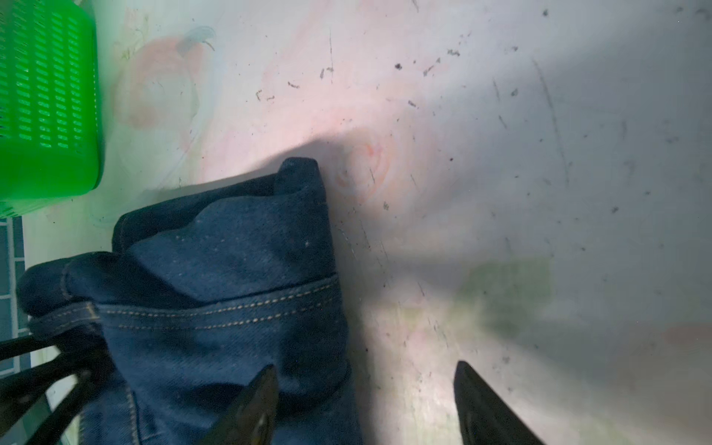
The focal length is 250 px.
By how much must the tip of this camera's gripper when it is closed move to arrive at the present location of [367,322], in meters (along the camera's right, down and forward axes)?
(0.005, -0.002, 0.044)

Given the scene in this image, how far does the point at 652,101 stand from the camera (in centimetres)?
8.9

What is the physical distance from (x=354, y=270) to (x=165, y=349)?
0.105 meters

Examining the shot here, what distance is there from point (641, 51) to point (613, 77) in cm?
1.0

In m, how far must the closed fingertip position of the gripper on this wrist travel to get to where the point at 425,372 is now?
0.048

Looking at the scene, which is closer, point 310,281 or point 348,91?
point 310,281

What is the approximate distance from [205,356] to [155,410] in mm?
45

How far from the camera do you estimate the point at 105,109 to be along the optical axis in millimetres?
285

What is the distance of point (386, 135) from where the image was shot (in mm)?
133

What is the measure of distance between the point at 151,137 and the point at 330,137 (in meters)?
0.207

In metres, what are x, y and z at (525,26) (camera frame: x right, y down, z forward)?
(0.071, -0.080, 0.105)

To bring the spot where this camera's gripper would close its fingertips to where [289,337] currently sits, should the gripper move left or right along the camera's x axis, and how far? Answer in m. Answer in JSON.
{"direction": "left", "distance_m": 0.032}

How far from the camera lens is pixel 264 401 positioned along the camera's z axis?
0.082 meters

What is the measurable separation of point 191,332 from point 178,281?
2.6 cm

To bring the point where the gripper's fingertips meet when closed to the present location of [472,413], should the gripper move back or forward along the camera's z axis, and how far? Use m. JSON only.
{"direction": "back", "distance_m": 0.018}

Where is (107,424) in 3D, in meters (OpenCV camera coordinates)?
(-0.176, 0.129, 0.175)

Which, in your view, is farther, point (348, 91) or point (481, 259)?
point (348, 91)

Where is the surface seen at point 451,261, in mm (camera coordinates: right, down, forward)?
(45, 15, 119)

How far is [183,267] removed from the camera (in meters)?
0.132

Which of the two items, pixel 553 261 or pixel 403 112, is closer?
pixel 553 261

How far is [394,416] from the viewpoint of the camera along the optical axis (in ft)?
0.438

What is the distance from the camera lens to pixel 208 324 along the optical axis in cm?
12.4

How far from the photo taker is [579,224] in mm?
98

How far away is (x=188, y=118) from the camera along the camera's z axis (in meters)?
0.213

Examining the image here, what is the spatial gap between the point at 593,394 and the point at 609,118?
0.324ft
